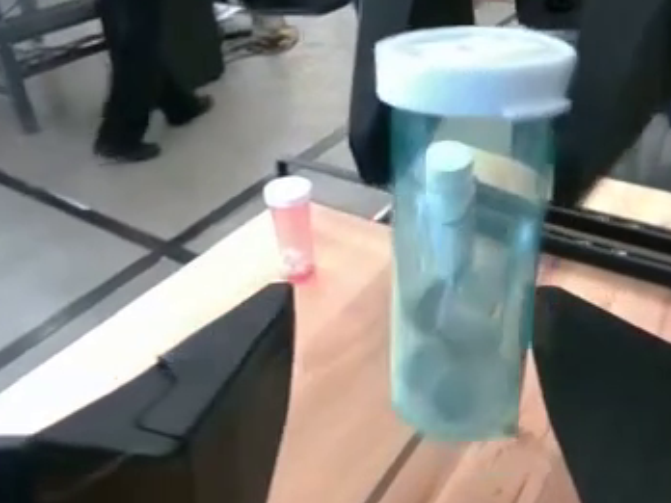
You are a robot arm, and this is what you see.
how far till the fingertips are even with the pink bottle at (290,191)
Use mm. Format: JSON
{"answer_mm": 257}

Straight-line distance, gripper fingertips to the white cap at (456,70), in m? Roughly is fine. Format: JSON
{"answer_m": 0.05}

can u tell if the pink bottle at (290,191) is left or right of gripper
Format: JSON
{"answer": "left"}

